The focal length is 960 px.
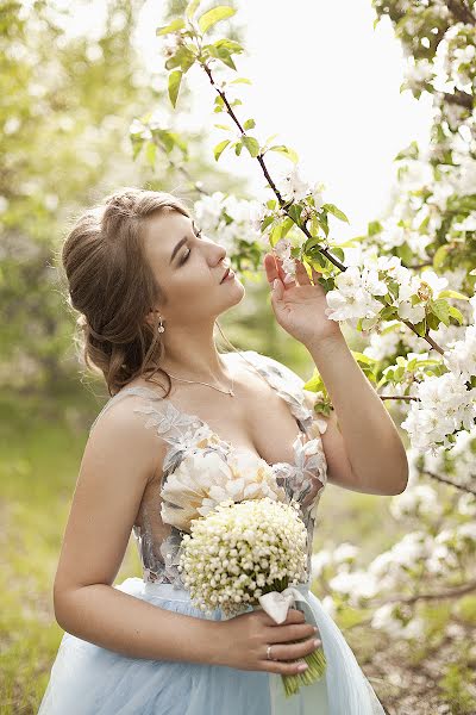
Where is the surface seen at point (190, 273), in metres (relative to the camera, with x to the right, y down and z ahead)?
(-0.12, -0.21, 2.41)

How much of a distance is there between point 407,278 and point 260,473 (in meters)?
0.58

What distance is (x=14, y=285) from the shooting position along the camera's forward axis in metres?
10.4

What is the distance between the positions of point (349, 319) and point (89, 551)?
80 cm

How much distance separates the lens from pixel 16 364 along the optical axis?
11.9 metres

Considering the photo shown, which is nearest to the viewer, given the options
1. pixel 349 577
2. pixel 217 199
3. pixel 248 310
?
pixel 217 199

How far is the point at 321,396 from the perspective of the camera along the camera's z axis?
2.62 meters

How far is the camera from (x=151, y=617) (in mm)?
2158

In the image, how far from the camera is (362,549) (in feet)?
20.2

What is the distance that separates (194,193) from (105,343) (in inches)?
46.0

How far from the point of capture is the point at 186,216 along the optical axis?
8.32ft

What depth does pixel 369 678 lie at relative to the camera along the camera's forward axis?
3.86 metres

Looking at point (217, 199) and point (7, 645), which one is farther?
point (7, 645)

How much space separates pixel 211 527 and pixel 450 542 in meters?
2.28

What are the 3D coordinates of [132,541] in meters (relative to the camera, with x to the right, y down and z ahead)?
(-0.69, 1.20, 6.27)

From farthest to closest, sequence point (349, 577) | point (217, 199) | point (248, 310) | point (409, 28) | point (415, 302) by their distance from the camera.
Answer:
1. point (248, 310)
2. point (349, 577)
3. point (217, 199)
4. point (409, 28)
5. point (415, 302)

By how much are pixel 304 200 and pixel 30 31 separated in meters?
6.72

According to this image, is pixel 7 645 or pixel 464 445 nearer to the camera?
pixel 464 445

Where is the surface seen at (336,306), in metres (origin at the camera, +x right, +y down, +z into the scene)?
(0.22, -0.11, 2.16)

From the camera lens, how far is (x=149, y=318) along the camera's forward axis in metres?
2.52

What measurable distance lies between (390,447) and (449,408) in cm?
41

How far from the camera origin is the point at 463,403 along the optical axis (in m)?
2.04

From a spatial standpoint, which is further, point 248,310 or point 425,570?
point 248,310
